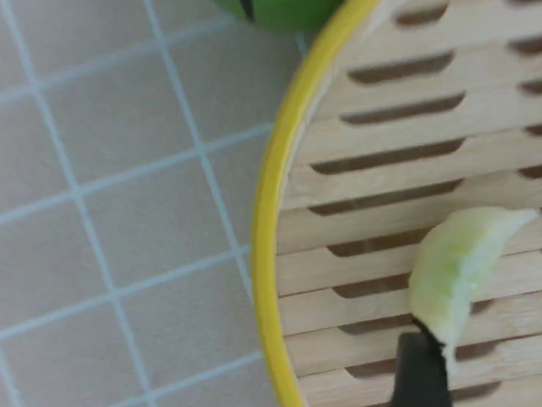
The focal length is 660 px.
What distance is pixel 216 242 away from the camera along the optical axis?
9.75 inches

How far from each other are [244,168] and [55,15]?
0.086 meters

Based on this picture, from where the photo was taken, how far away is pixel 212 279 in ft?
0.814

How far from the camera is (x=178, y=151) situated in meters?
0.247

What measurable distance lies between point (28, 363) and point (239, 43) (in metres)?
0.140

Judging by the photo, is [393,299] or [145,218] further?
[145,218]

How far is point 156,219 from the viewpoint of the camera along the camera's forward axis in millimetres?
248

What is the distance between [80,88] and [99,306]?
80 millimetres

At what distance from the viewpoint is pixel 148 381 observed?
0.250 m

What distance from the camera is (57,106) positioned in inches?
9.76

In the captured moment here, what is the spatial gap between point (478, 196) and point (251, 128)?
0.089 meters

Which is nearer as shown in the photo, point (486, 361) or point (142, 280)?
point (486, 361)

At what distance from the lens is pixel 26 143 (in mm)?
249

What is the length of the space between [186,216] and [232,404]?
2.85 inches

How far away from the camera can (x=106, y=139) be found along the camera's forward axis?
9.76 inches

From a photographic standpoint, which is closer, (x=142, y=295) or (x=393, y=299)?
(x=393, y=299)

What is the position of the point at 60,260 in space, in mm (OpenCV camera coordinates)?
(-77, 21, 250)

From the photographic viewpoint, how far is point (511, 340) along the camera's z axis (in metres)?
0.193

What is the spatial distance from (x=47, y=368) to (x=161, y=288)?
2.00 inches

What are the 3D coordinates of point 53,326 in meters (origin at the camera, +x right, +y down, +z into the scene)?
(-0.079, 0.045, 0.251)

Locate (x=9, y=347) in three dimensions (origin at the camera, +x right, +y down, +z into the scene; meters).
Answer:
(-0.095, 0.053, 0.252)
